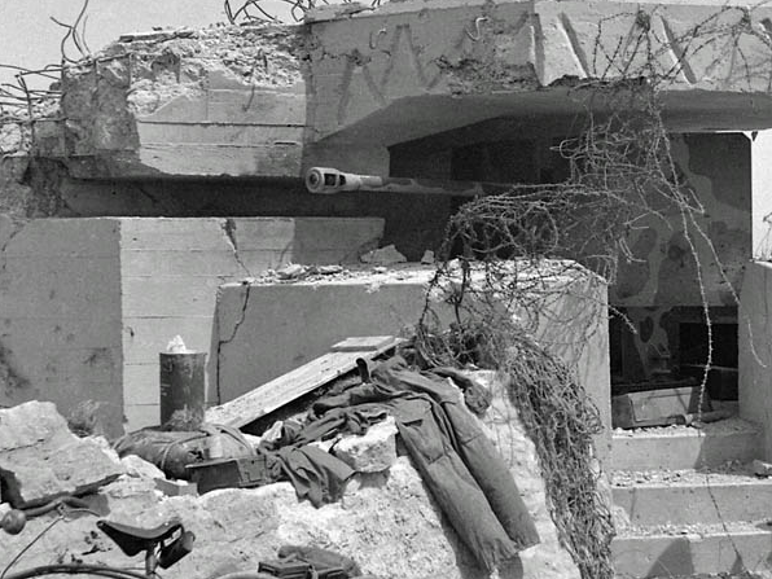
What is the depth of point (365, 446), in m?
6.24
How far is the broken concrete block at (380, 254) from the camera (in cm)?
936.7
